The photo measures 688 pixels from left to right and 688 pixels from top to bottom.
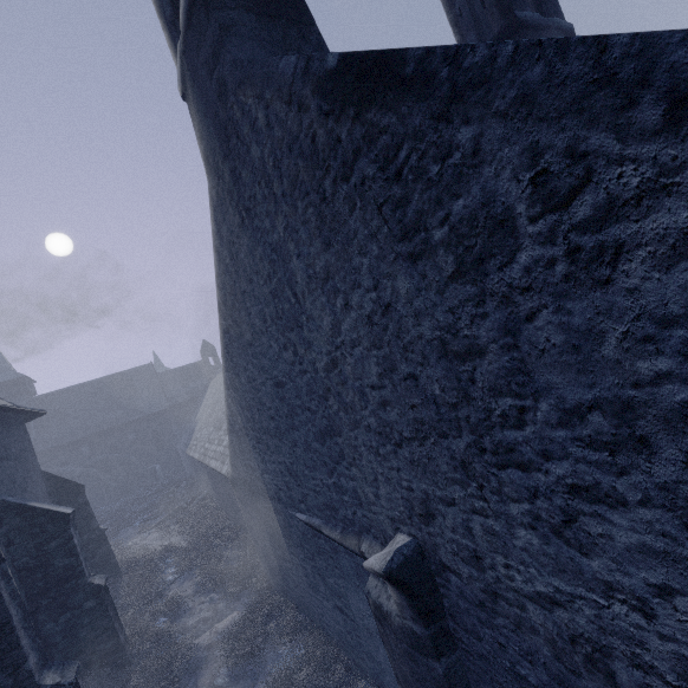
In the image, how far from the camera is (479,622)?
292cm

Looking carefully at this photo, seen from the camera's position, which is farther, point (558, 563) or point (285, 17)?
point (285, 17)

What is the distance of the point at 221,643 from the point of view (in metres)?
8.02

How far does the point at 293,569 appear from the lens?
24.9 feet

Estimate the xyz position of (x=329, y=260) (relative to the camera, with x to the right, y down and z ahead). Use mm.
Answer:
(-130, -713, 3294)

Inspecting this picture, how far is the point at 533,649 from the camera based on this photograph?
8.02ft

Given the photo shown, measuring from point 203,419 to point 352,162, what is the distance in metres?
28.7

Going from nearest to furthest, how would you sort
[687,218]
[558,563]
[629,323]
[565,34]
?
[687,218]
[629,323]
[558,563]
[565,34]

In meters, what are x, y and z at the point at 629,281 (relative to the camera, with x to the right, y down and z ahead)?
(1.02, -0.22, 1.38)

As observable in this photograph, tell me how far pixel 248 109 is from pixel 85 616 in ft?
36.2

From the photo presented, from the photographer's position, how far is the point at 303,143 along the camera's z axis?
3.10 metres

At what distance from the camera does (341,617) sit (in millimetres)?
6106

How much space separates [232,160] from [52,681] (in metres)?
7.40

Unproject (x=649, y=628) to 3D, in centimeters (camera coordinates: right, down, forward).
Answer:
(138, 128, 168)

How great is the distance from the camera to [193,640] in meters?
8.28

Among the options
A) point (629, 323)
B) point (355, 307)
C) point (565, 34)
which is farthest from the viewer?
point (565, 34)

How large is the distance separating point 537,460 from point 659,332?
898mm

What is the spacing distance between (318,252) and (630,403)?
2581 millimetres

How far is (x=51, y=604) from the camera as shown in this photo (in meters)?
8.25

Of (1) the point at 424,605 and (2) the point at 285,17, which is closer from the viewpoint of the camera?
(1) the point at 424,605

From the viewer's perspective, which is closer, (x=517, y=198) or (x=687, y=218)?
(x=687, y=218)

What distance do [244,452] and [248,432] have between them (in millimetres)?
988

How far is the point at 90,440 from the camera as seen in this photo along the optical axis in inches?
1553
